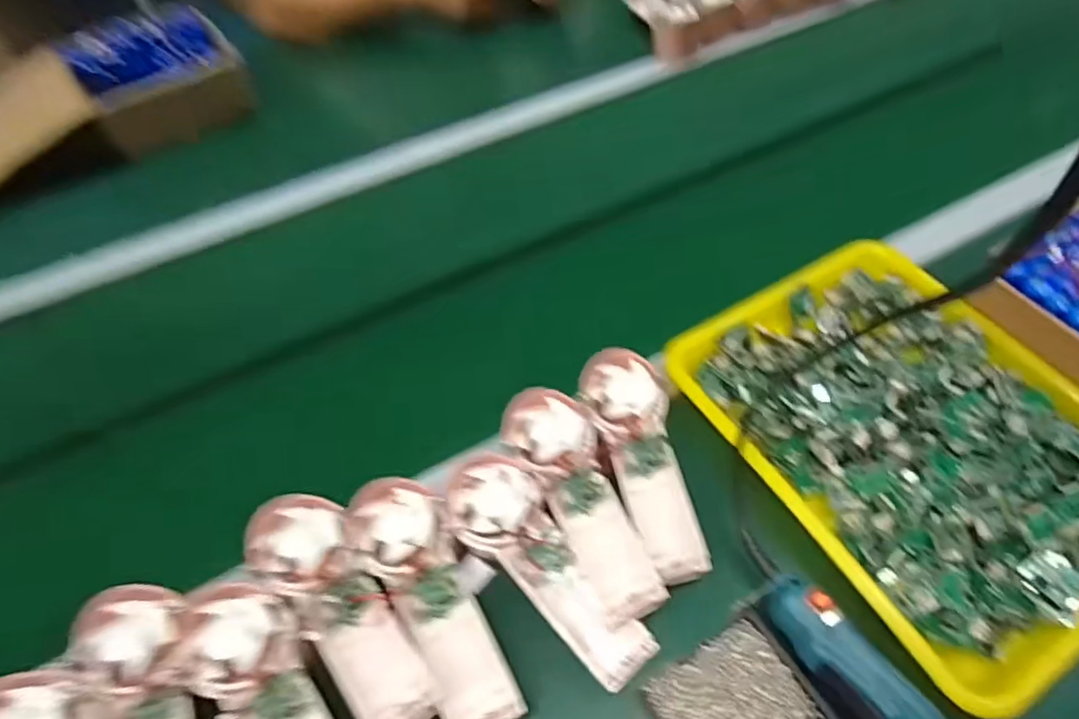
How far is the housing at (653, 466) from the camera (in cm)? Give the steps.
Edges: (604, 349), (699, 578)
Actual span ≈ 18.2 cm
Apparent span = √((699 − 604)² + (578 − 349)²) = 248 px
Focal length ≈ 600 px
Depth = focal length × actual span / apparent span = 600 × 18.2 / 248 = 44.0 cm
